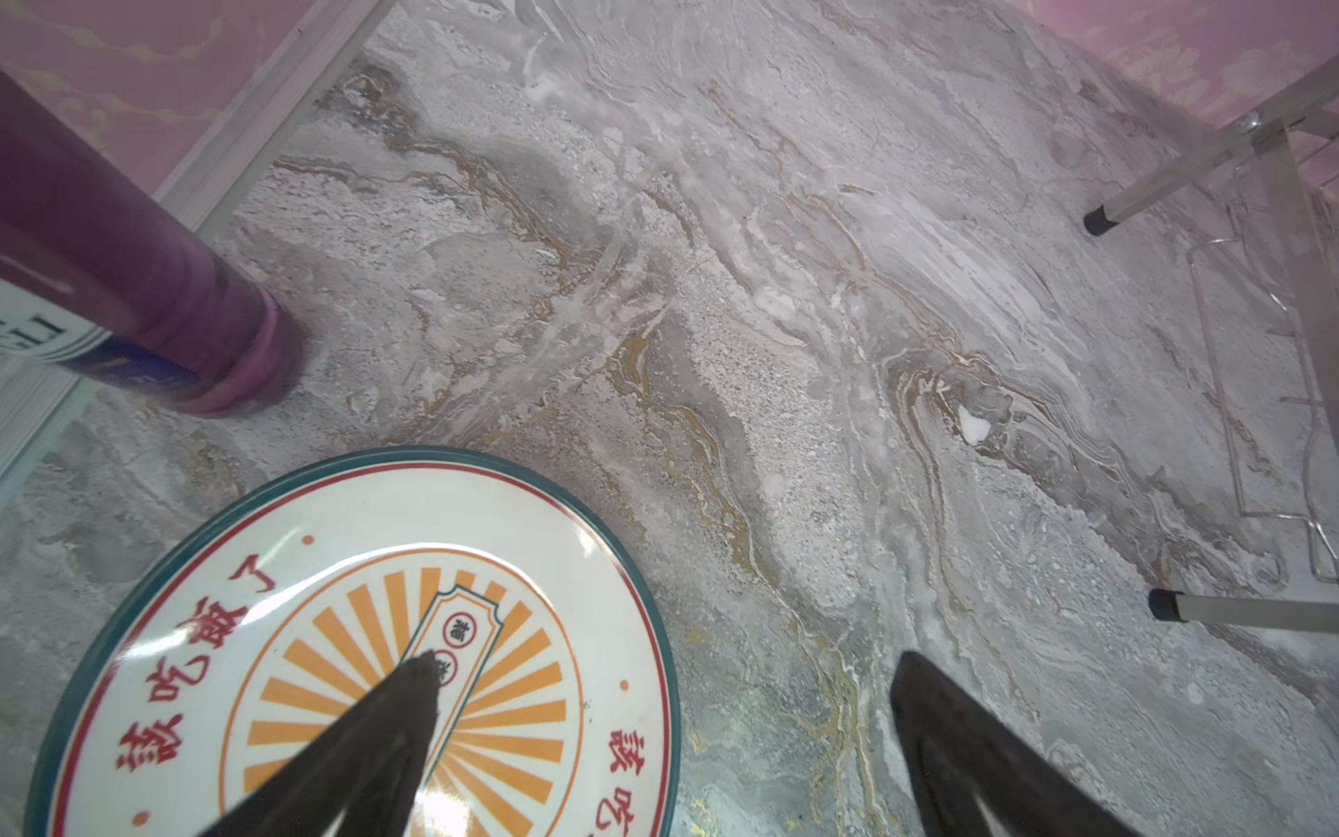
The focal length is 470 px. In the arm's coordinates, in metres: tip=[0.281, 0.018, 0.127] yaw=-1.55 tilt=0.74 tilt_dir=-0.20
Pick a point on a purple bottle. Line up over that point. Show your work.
Purple bottle: pixel (123, 303)
Going straight down, the gripper lands at: (609, 612)
Error right in the picture ≈ -0.140 m
Error up in the picture ≈ 0.085 m
Picture right, in the arm's axes = (cos(yaw), sin(yaw)) = (cos(-1.55), sin(-1.55)) = (0.021, -1.000)
Picture up, in the arm's axes = (-sin(yaw), cos(yaw)) = (1.000, 0.021)
Move = error right × picture right + error up × picture up = -0.140 × (0.021, -1.000) + 0.085 × (1.000, 0.021) = (0.082, 0.142) m
Goal = tip + move = (0.281, 0.018) + (0.082, 0.142) = (0.363, 0.160) m
Distance to move = √(0.082² + 0.142²) = 0.164 m
Lined up already (within 0.02 m)? 0.164 ≥ 0.02, so no
